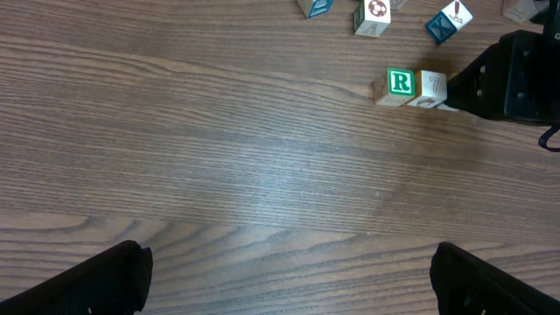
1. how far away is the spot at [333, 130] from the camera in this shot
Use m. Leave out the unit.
0.306
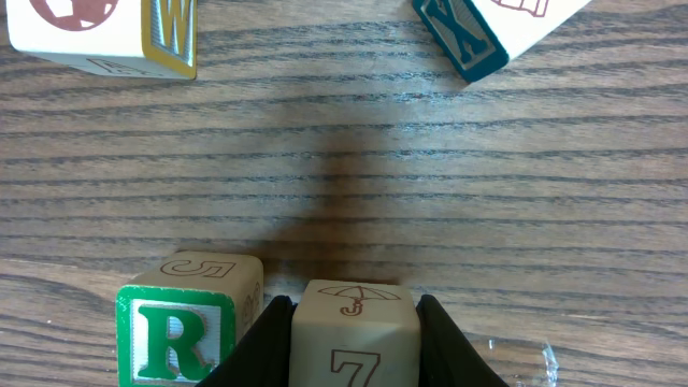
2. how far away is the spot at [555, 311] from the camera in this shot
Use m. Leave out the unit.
0.116
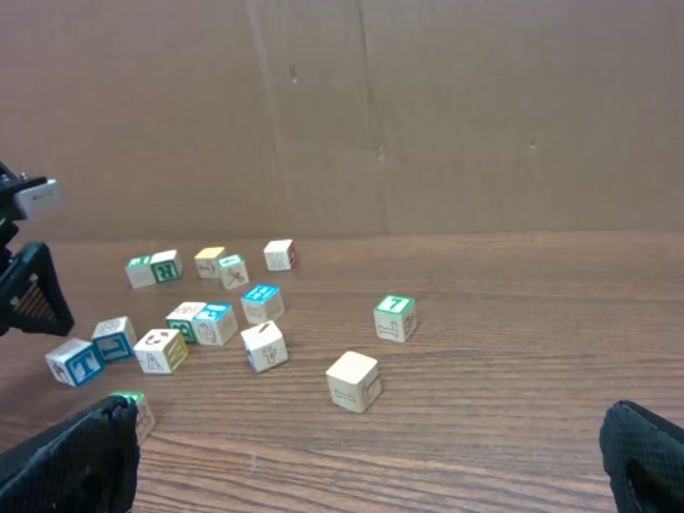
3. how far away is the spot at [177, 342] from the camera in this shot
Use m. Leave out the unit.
0.446
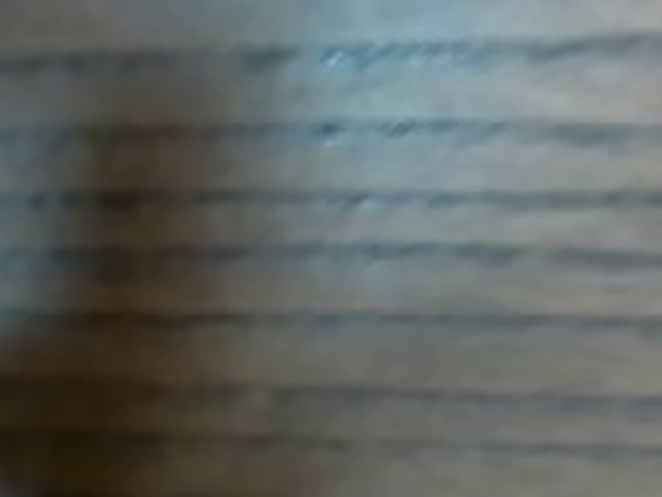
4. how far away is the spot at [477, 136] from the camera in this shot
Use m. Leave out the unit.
0.115
